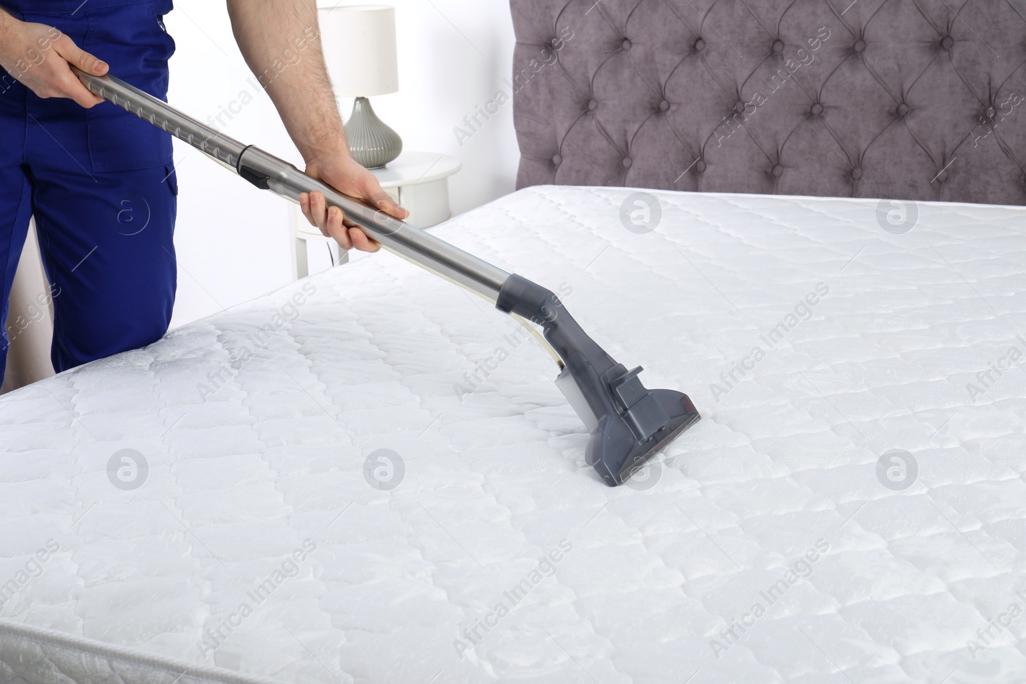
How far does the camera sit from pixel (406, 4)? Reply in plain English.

Pixel (406, 4) is at a depth of 308.4 centimeters.

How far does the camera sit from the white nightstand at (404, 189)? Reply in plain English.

The white nightstand at (404, 189) is at a depth of 287.4 centimeters.

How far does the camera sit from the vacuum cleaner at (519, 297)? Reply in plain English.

The vacuum cleaner at (519, 297) is at a depth of 165.3 centimeters.

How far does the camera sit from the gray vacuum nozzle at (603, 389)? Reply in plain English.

The gray vacuum nozzle at (603, 389) is at a depth of 162.0 centimeters.

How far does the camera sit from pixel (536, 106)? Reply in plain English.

Pixel (536, 106) is at a depth of 287.4 centimeters.

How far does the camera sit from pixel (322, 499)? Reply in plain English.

Pixel (322, 499) is at a depth of 154.9 centimeters.

